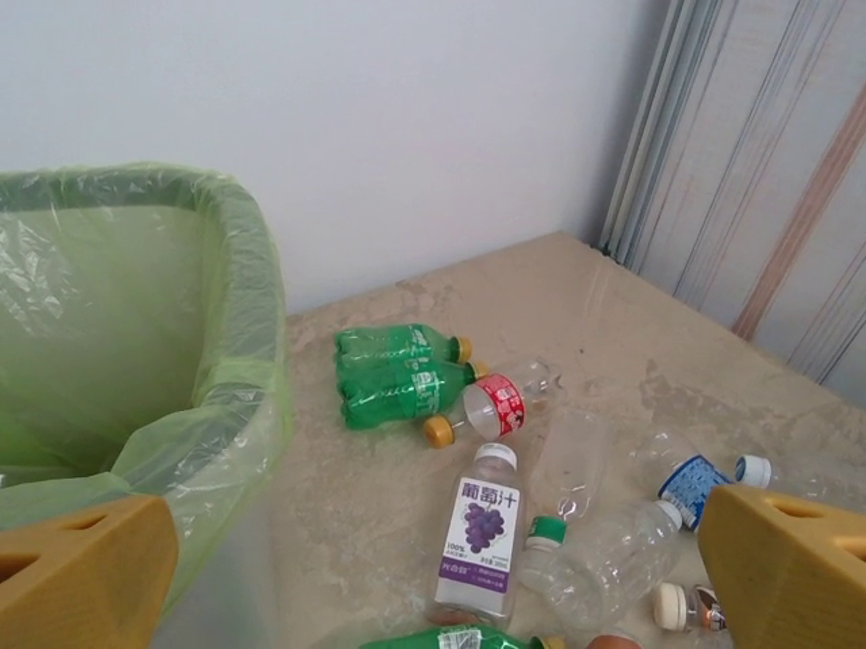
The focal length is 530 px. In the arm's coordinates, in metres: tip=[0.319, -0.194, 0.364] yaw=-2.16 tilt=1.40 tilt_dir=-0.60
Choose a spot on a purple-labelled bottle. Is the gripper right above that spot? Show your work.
Purple-labelled bottle: pixel (485, 534)
Spot straight below the gripper: below the picture
Error right in the picture ~ 0.064 m
Error up in the picture ~ 0.188 m
Picture right, in the arm's axes = (cos(yaw), sin(yaw)) = (cos(-2.16), sin(-2.16)) = (-0.556, -0.831)
Picture up, in the arm's axes = (-sin(yaw), cos(yaw)) = (0.831, -0.556)
Move = error right * picture right + error up * picture up = 0.064 * (-0.556, -0.831) + 0.188 * (0.831, -0.556) = (0.121, -0.158) m
Target = tip + move = (0.319, -0.194) + (0.121, -0.158) = (0.440, -0.352) m
Distance to move = sqrt(0.121**2 + (-0.158)**2) = 0.199 m
Lined up (within 0.02 m)? 0.199 >= 0.02, so no
